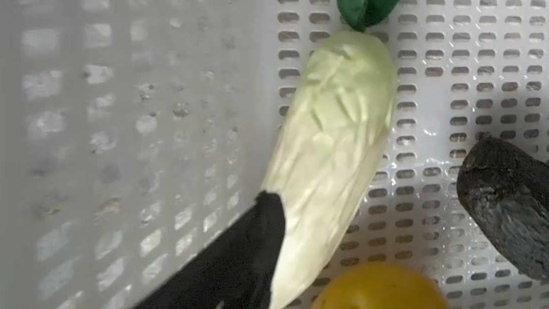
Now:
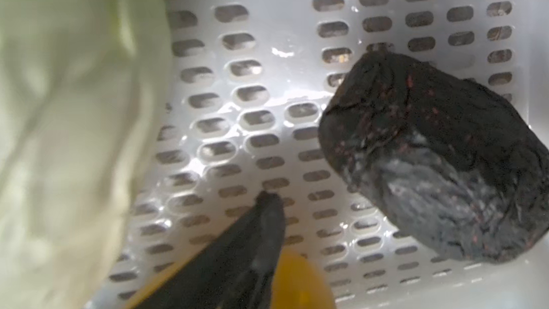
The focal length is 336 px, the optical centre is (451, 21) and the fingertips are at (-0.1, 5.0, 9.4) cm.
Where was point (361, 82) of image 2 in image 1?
[488, 154]
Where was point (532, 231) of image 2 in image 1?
out of view
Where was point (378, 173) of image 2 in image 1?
[502, 208]
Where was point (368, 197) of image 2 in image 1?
[488, 226]
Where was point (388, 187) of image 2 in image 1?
[506, 218]
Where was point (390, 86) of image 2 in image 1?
[507, 158]
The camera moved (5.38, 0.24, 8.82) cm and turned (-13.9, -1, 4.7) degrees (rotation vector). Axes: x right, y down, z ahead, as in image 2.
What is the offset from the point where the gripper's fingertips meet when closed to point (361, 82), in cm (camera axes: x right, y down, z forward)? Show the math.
Match in image 1: (488, 154)
Lens distortion: small
Without the rotation = (488, 154) rotated by (13.9, 1, -4.7) degrees = (498, 63)
Disparity in x = 498 − 361 = 137 px
Pixels from centre = 498 − 451 = 47 px
Depth = (focal length × move right − pixels from centre × move ahead) ÷ disparity = (336 × 5.38 − 47 × 8.82) ÷ 137 = (1807.68 − 414.54) ÷ 137 = 1393.14 ÷ 137 = 10.2 cm
Right of the camera ≈ -2.7 cm
Down from the camera ≈ 1.7 cm
Offset = (right, down, depth) − fingertips = (-2.7, 1.7, 10.2) − (-0.1, 5.0, 9.4) = (-2.6, -3.3, 0.8) cm
Between the fingers? no
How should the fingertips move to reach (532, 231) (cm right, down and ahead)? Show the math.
Match in image 1: out of view, so can't triangulate
Depth by eye ≈ 10.8 cm
Right of the camera ≈ 2.6 cm
Down from the camera ≈ 6.4 cm
Offset = (right, down, depth) − fingertips = (2.6, 6.4, 10.8) − (-0.1, 5.0, 9.4) = (2.7, 1.4, 1.4) cm
Between the fingers? maybe
